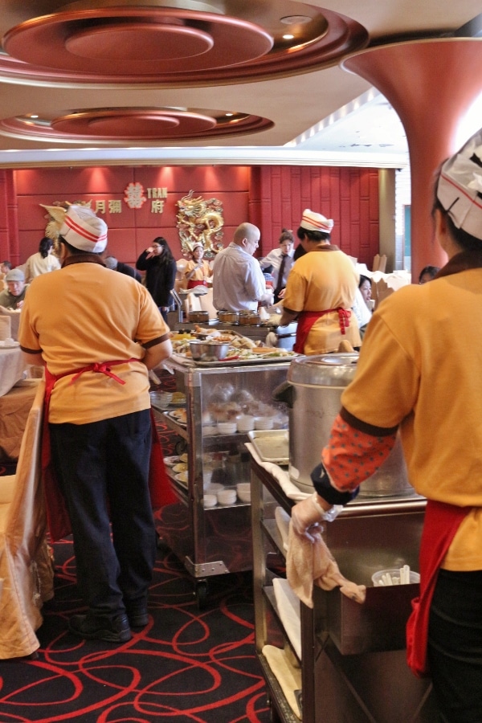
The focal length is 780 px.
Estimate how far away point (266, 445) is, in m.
2.275
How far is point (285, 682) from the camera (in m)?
2.184
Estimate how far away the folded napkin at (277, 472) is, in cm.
188.1
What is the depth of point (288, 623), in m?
2.088
